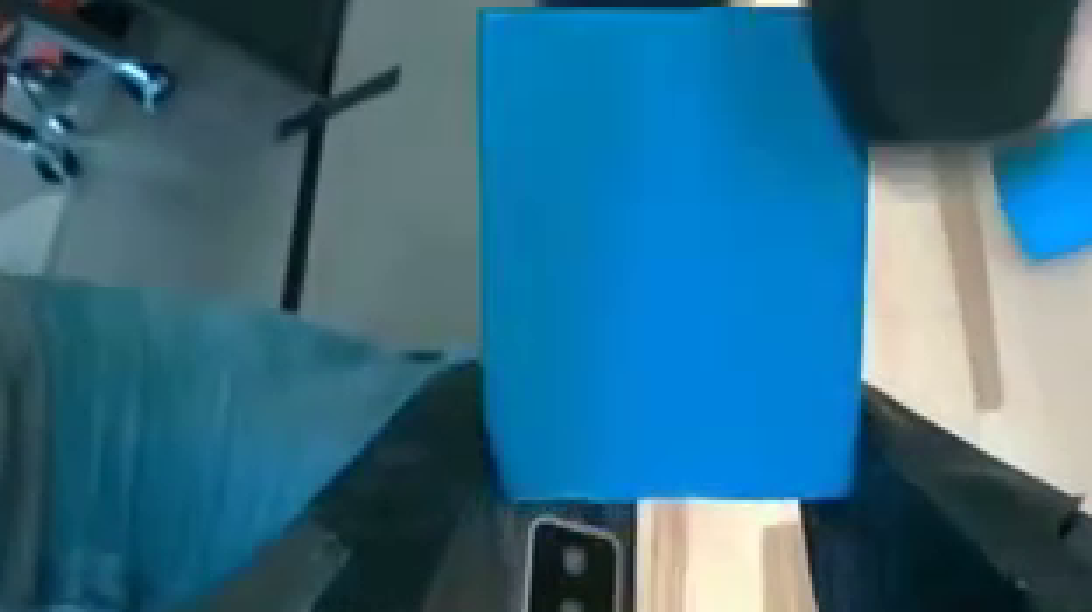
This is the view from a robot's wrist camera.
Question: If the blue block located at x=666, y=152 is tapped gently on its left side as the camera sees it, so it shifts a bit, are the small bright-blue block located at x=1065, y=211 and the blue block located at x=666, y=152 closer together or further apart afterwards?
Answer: Closer together

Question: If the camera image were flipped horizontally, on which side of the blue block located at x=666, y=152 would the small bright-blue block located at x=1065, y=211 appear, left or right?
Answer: Left

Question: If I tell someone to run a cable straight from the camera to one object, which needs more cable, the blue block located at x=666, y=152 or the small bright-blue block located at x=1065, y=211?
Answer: The small bright-blue block

